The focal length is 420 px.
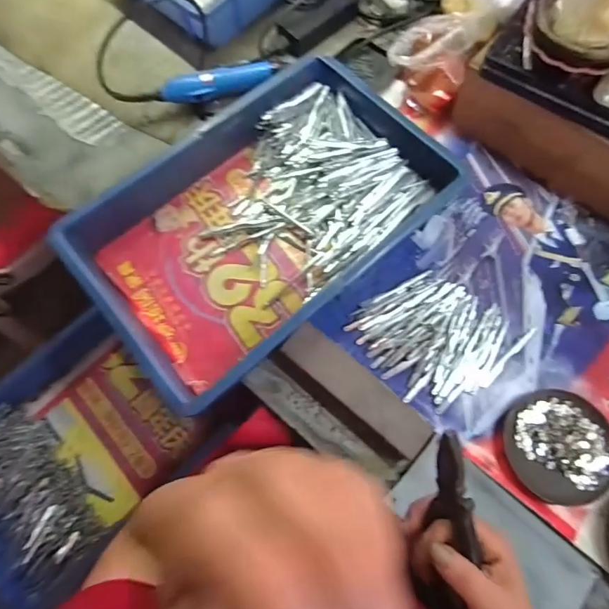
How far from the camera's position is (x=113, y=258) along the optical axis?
56.2cm

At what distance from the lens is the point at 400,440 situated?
0.46 meters

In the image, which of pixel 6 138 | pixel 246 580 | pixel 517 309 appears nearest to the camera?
pixel 246 580

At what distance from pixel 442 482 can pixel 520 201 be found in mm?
411

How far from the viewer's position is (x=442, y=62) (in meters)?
0.55

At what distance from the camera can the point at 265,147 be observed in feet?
1.95

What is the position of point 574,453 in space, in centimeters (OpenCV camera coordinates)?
(28.7, 15.7, 44.9)

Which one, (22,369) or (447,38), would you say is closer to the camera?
(447,38)

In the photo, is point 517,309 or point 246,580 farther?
point 517,309

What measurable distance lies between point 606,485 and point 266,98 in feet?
1.99

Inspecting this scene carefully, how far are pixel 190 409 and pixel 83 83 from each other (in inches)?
22.89

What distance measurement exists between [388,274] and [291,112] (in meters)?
0.27

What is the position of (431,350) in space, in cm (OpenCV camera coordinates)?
(14.9, 5.4, 49.7)

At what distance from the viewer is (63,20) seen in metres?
0.72

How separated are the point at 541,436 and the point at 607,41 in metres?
0.41

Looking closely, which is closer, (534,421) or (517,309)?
(534,421)

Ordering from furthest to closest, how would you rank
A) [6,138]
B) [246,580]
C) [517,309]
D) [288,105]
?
[6,138]
[288,105]
[517,309]
[246,580]

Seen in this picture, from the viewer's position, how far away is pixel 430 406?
1.572 feet

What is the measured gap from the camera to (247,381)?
19.73 inches

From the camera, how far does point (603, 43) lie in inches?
16.52

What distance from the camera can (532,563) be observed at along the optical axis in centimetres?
43.1

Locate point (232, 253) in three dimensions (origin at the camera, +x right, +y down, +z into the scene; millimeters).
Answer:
(-95, -68, 560)

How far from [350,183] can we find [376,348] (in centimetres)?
21.8
